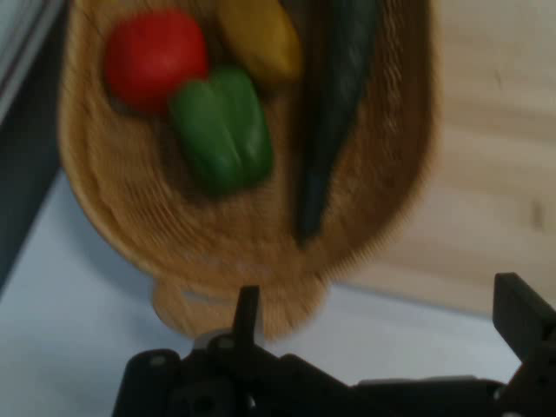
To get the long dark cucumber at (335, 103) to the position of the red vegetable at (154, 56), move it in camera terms 129 millimetres left, 33 millimetres up and 1 millimetre forward.
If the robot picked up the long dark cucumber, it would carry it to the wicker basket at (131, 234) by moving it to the left in the frame.
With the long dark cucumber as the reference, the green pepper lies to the left in the picture.
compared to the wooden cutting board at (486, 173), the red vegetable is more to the left in this shot.
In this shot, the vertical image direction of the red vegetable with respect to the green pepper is up.
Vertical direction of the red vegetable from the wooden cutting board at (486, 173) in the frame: up
